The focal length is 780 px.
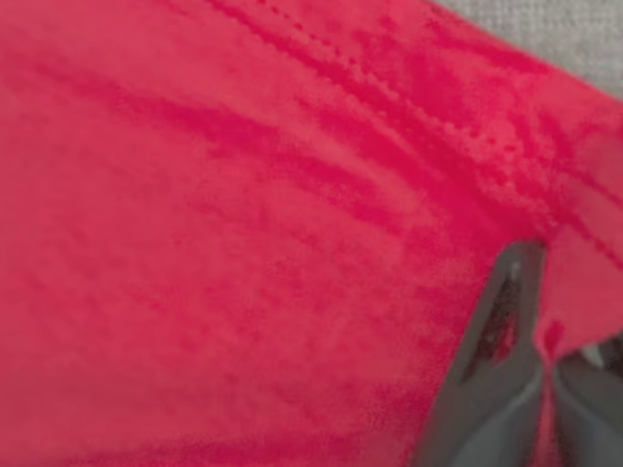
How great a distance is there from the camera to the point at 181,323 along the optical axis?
0.129m

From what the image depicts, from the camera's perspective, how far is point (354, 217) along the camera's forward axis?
0.116 metres

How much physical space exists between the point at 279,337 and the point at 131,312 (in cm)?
2.5

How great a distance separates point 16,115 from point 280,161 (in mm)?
46

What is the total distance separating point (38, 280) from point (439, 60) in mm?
74

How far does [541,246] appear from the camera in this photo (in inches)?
3.97

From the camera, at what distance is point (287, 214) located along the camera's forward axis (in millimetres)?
121

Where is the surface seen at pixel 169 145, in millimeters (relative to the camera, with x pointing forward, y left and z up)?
(128, 21, 14)

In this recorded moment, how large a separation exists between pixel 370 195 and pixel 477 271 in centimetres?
1.9

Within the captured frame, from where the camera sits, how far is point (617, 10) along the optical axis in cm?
10.2

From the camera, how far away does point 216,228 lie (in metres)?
0.126

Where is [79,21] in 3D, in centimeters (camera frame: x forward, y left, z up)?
(13.3, 3.5, 3.4)

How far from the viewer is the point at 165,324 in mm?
130

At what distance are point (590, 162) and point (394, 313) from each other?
36 millimetres

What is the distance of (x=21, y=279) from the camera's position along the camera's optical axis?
0.458 ft

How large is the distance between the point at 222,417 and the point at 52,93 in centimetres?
5.8

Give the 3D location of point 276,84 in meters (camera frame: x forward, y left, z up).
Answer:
(0.120, 0.005, 0.022)

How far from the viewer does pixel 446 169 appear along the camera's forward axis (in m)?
0.109
